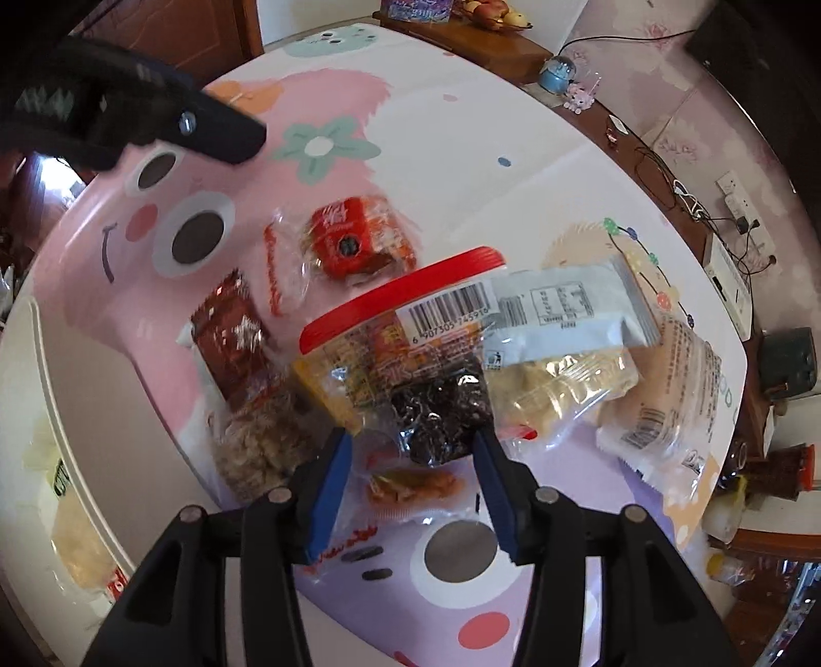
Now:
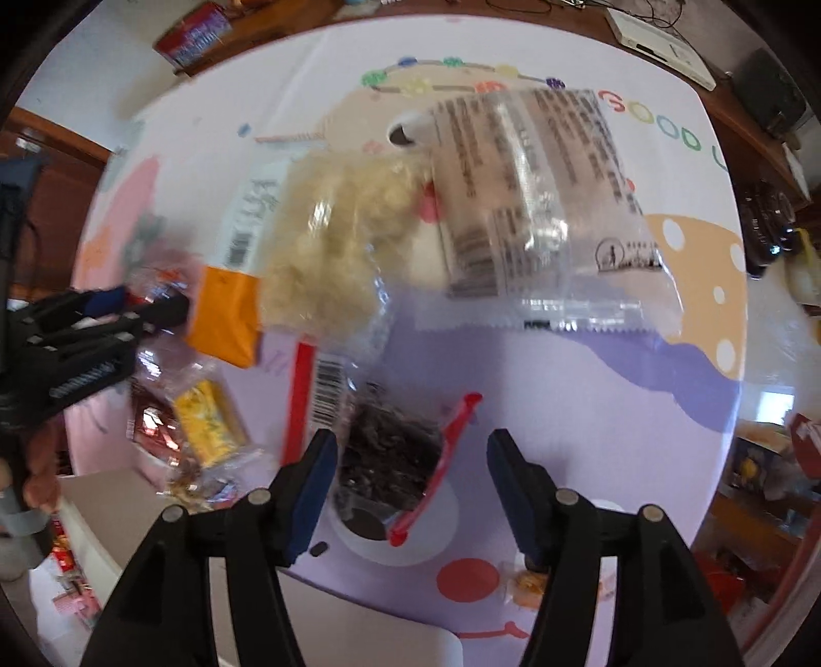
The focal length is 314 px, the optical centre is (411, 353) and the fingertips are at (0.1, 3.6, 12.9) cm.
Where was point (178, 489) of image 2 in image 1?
[266, 443]
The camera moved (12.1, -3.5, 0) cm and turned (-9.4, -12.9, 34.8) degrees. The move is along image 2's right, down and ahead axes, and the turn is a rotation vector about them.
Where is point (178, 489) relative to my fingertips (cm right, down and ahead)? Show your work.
Match in image 1: (266, 443)
Lens distortion: too large to triangulate
Estimated depth ≈ 12.8 cm
Right of the camera ≈ -13.2 cm
Down from the camera ≈ 7.7 cm
Offset = (right, down, depth) − fingertips = (-13.2, 7.7, 12.8) − (0.1, 3.6, 12.9) = (-13.3, 4.1, -0.1) cm
Between the fingers? no
